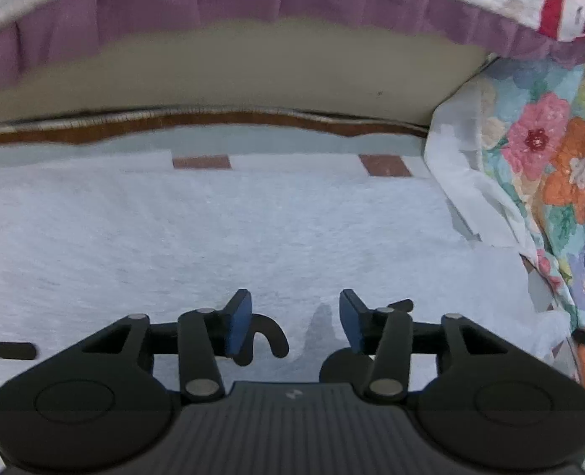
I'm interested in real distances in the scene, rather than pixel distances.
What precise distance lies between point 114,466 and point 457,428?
63 mm

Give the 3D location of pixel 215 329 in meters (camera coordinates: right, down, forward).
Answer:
(-0.026, 0.031, 0.101)

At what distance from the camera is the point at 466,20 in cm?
17.6

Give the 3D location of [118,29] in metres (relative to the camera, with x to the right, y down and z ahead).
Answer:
(-0.112, -0.135, 0.148)

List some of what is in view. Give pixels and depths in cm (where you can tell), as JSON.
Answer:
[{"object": "pale grey-white garment", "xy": [205, 233]}, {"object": "purple frill", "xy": [205, 14], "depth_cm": 16.0}, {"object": "floral quilt", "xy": [562, 165]}]

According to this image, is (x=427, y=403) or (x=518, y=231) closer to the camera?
(x=427, y=403)

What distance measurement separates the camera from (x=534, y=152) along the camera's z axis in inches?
13.27

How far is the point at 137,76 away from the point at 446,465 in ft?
0.864

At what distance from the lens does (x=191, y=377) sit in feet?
0.217

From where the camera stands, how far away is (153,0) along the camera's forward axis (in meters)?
0.137

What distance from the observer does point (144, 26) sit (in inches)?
6.10

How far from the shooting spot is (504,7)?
0.159 metres

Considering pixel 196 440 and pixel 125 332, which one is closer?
pixel 196 440

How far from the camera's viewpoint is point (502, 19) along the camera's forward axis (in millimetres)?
170

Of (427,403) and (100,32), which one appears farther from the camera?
(100,32)

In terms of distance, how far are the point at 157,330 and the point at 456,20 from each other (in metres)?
0.278

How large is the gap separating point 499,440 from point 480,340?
45 millimetres

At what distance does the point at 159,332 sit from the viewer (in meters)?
0.093
